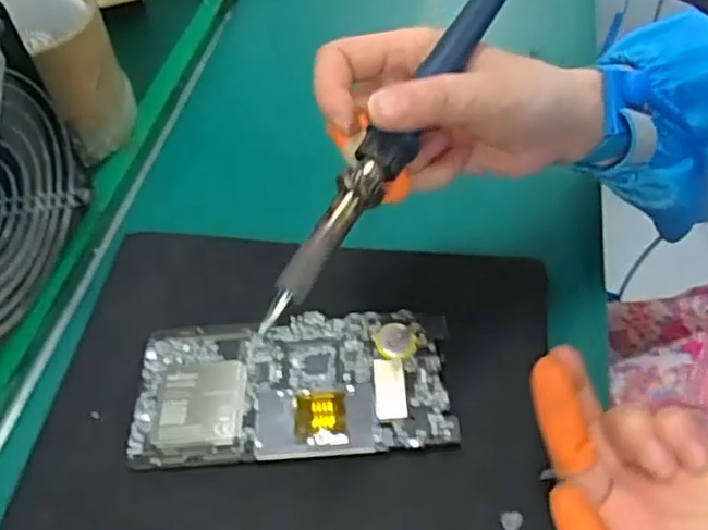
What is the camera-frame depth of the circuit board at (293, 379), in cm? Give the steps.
Edge pixels: (135, 398), (444, 375)
Physical size parallel to the image plane ≈ 15.5 cm
Size in pixels = √((444 − 135)² + (398 − 375)²) = 310 px
Focal length ≈ 700 px
Distance = focal length × physical size / size in pixels = 700 × 15.5 / 310 = 35.0 cm
